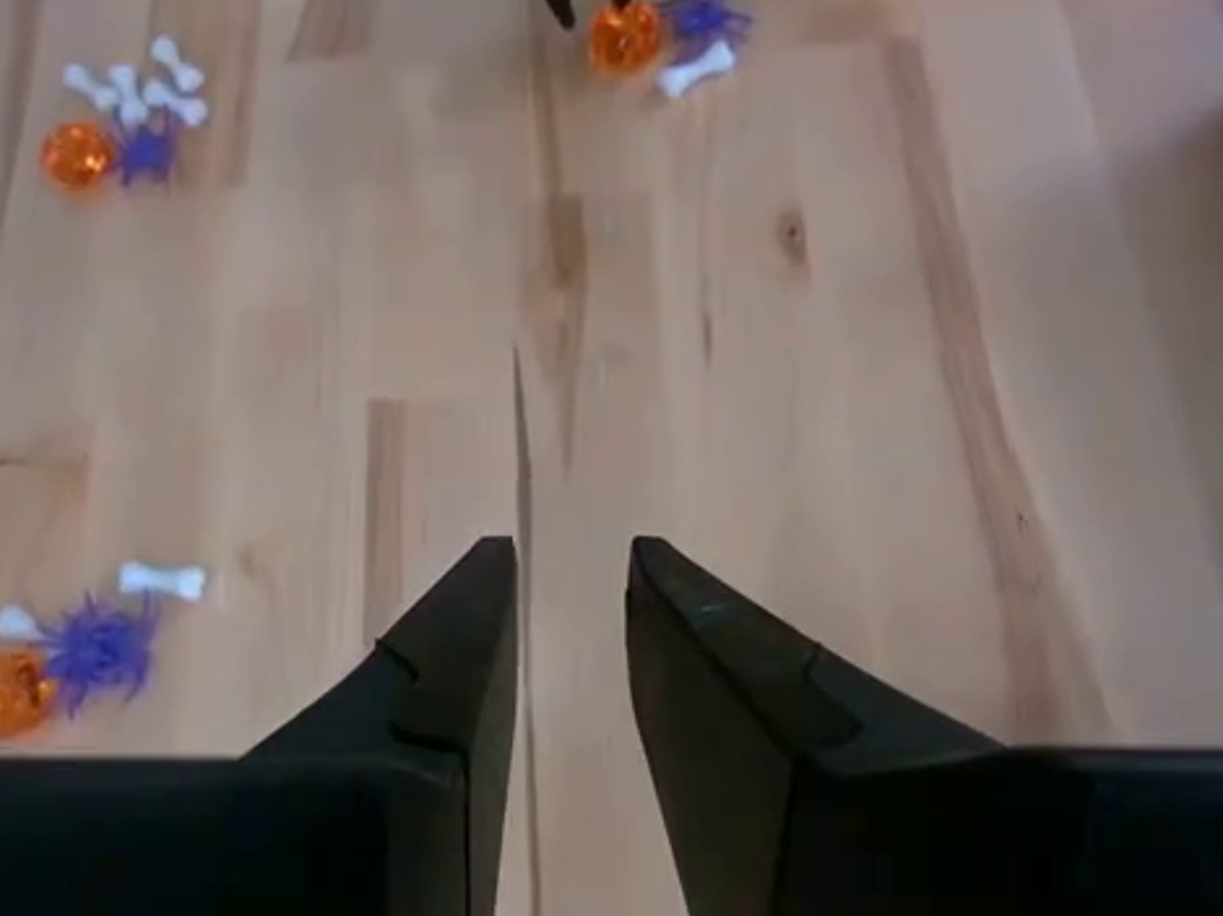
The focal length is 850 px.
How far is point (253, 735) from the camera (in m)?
0.225
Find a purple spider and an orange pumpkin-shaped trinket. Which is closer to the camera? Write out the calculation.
Purple spider: at (100, 641), depth ≈ 23.4 cm
Orange pumpkin-shaped trinket: at (81, 152), depth ≈ 28.5 cm
Depths: 23.4 < 28.5
Closer: purple spider
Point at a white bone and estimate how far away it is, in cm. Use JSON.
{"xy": [180, 581], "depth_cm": 23.9}
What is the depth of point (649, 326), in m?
0.246
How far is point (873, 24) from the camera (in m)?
0.267
